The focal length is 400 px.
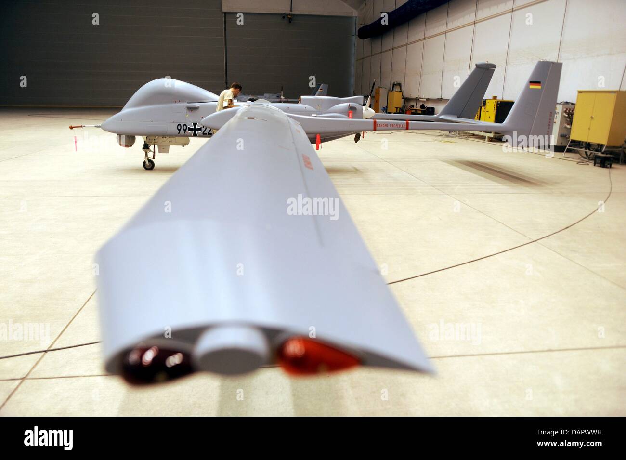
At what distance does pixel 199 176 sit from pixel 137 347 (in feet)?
2.29

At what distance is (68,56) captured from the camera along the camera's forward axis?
103 ft

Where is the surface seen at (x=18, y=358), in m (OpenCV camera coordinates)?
(-1.96, 0.85, 2.66)

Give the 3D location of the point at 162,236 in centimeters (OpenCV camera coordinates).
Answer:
(-35, 2, 92)

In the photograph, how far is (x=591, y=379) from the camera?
2570mm

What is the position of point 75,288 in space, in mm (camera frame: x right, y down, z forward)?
(-2152, 528, 3629)

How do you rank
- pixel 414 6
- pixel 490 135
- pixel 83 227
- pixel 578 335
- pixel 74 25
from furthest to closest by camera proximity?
pixel 74 25, pixel 414 6, pixel 490 135, pixel 83 227, pixel 578 335

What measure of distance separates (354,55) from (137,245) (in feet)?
127

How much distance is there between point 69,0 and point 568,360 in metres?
39.0

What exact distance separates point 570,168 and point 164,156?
1064 cm

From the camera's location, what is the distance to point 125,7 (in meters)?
31.4

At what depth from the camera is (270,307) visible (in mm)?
743

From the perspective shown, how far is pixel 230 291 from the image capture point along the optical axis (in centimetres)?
77

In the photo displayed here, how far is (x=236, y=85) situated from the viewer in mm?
7977

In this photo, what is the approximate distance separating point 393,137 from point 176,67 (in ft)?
75.4

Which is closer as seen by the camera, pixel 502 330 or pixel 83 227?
pixel 502 330

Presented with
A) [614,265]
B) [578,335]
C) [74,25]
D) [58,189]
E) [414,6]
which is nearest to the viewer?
[578,335]

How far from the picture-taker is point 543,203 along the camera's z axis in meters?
6.73

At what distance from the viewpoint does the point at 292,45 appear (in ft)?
111

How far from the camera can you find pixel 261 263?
0.84m

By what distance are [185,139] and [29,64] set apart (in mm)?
31509

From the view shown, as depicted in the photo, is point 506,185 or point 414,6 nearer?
point 506,185
